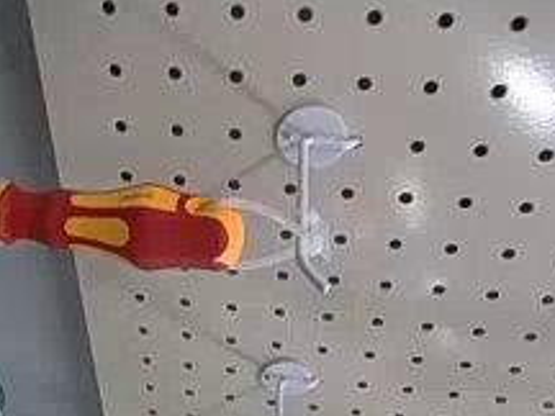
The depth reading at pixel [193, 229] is 197 mm.
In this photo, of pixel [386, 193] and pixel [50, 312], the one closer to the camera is pixel [386, 193].
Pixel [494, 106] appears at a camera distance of 261 mm.
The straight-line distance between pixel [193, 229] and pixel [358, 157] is 111 mm.
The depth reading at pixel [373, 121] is 268 mm.
